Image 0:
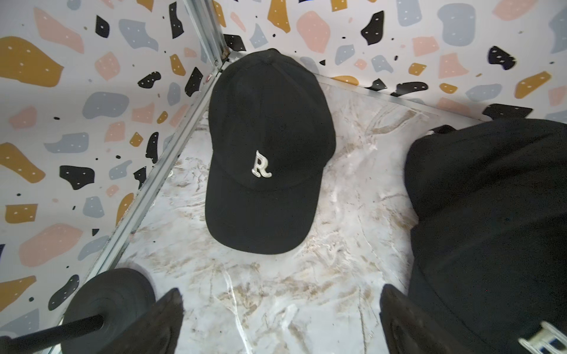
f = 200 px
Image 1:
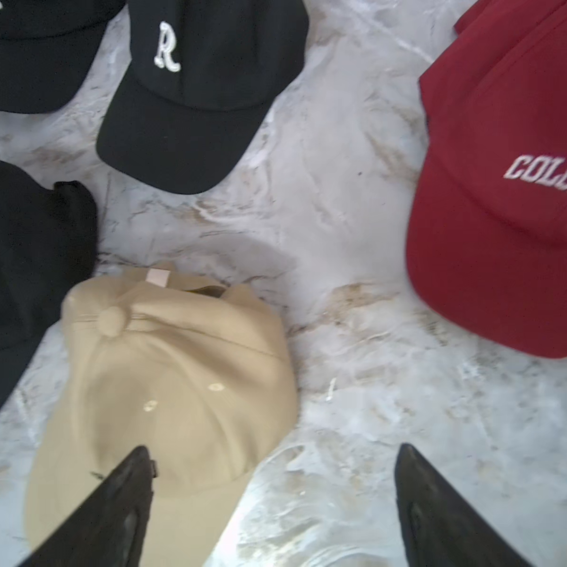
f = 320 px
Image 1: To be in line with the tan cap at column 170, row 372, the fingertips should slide 6.4cm left.
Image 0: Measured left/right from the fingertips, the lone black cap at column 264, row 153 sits 1.9cm left.
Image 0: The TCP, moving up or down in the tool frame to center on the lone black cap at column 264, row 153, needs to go 1.1cm up.
